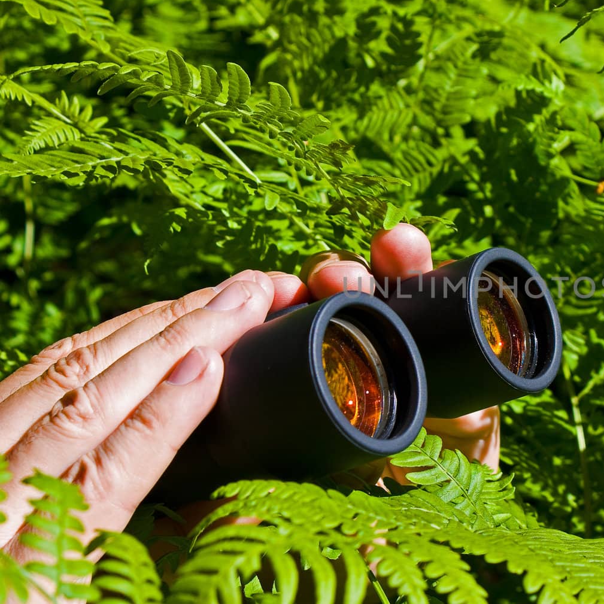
Of the orange-coated lens at (355, 376) and the point at (525, 410), which one is farther from the camera? -> point at (525, 410)
Of the point at (351, 268) and the point at (102, 501), which one is farther from the camera? -> point at (351, 268)
Could you work out the distance between the point at (351, 268) and the orange-coated lens at (355, 376)? Give it in inches. Leave out the unit. -> 2.0
What distance separates the point at (369, 90) from the camera? Give it in inches. Leave out the unit. -> 25.3
how far is the point at (525, 410) from the point at (102, 501) in real life
Give it in inches. Leave out the unit. -> 9.5
